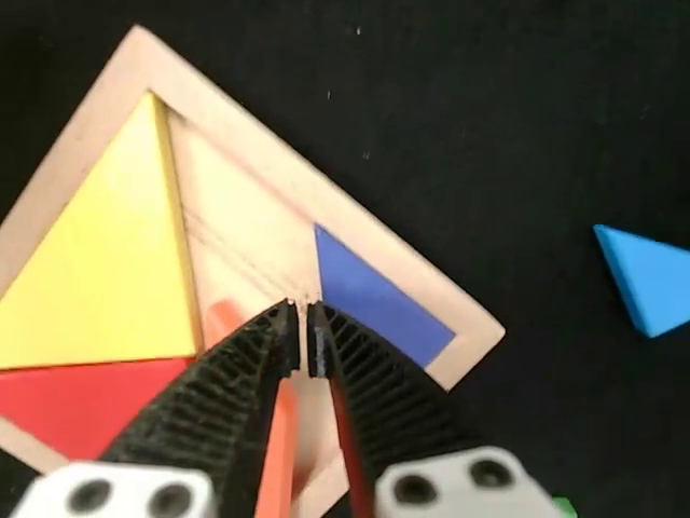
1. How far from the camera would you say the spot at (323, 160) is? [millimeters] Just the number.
122
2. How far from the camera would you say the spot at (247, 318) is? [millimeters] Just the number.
134
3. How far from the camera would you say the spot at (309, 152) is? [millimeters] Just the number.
122
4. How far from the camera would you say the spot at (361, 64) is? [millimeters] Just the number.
117
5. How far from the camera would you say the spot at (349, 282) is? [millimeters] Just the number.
127
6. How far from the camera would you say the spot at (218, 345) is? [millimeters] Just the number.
107
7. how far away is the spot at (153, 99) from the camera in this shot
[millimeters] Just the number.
114
